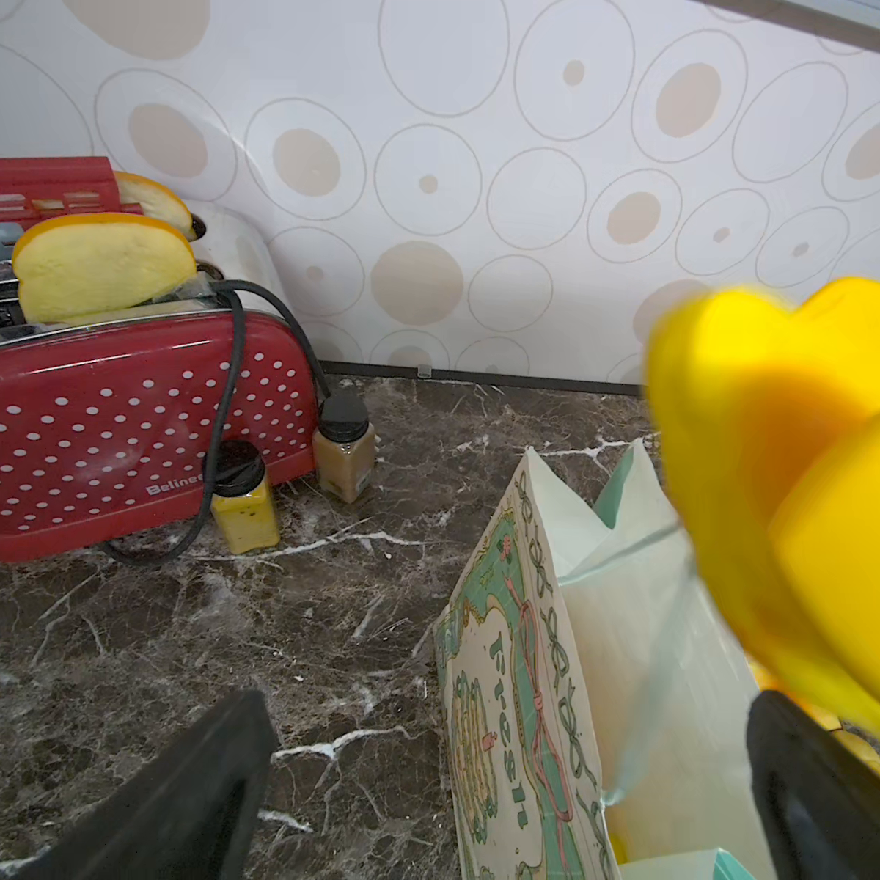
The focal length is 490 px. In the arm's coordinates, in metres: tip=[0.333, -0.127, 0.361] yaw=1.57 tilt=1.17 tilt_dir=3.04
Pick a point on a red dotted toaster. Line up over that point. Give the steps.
Red dotted toaster: at (95, 412)
Where the gripper would land: (392, 829)
Error right in the image ≈ -0.234 m
Error up in the image ≈ 0.202 m
Image right, in the arm's axes = (cos(yaw), sin(yaw)) = (cos(1.57), sin(1.57)) = (0.001, 1.000)
Image up, in the arm's axes = (-sin(yaw), cos(yaw)) = (-1.000, 0.001)
Move = error right · image right + error up · image up = -0.234 · (0.001, 1.000) + 0.202 · (-1.000, 0.001) = (-0.202, -0.234) m
New position = tip + move = (0.333, -0.127) + (-0.202, -0.234) = (0.131, -0.361) m
Length of the move = √((-0.202)² + (-0.234)²) = 0.309 m
Lined up before the move (within 0.02 m)? 0.309 ≥ 0.02, so no
